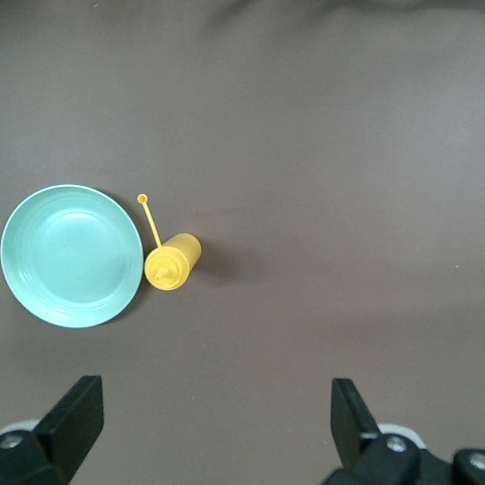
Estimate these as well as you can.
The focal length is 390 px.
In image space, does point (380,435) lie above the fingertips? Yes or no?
no
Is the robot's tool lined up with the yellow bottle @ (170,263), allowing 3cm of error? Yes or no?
no
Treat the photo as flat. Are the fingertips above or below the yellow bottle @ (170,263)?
below
